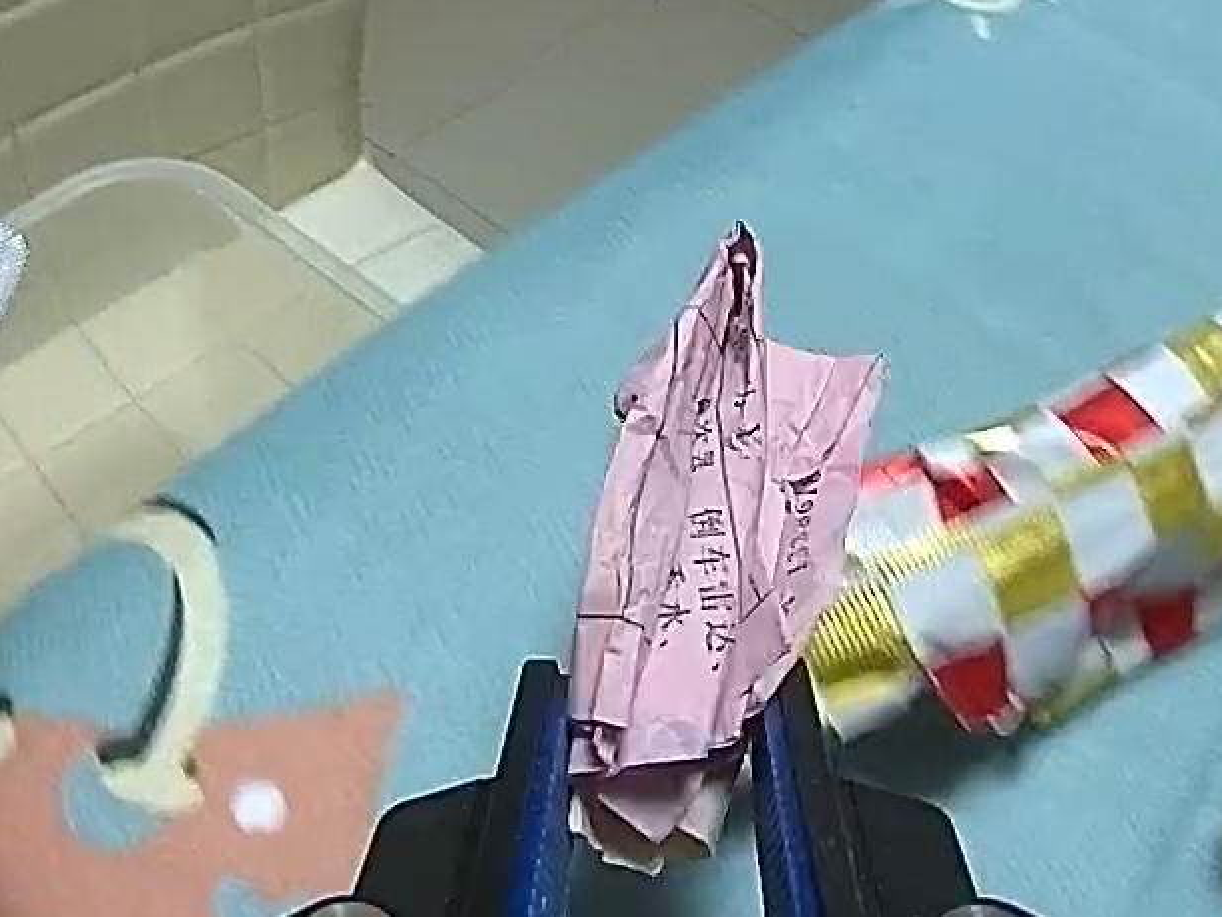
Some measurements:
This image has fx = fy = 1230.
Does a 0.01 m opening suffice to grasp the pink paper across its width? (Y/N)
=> N
